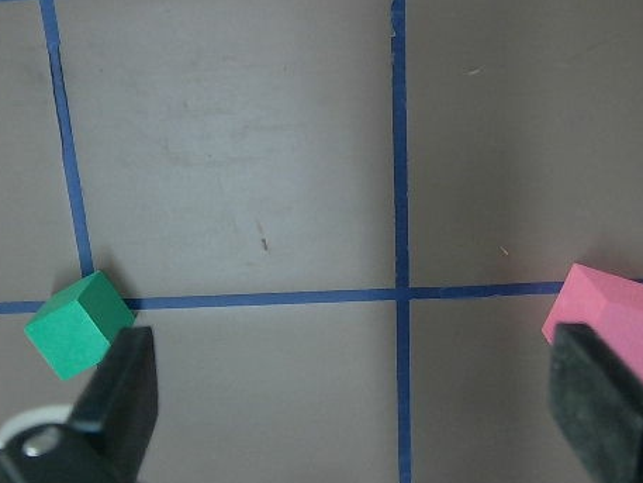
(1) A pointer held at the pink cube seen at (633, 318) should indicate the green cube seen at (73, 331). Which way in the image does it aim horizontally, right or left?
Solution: left
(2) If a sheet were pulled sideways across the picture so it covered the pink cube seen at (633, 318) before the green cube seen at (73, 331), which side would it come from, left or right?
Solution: right
